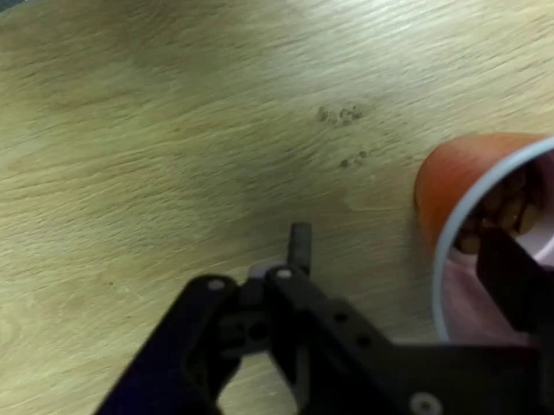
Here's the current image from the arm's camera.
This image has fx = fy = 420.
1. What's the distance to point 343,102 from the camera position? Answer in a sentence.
It's 9.5 inches away.
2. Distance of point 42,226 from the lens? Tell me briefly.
Roughly 11.3 inches.
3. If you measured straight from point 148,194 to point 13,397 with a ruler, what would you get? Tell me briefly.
Close to 7.7 inches.
